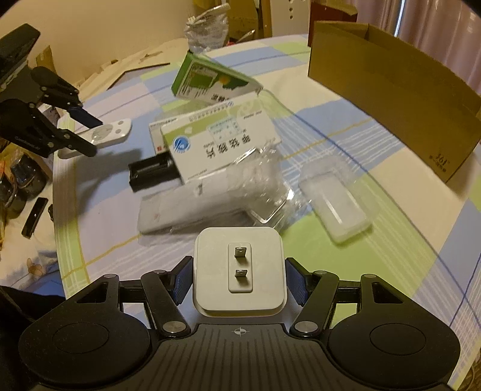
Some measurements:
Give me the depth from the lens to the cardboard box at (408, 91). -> 22.8 cm
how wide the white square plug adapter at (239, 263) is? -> 5.1 cm
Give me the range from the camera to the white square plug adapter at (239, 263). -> 12.2 cm
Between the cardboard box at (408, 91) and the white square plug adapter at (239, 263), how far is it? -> 33.7 cm
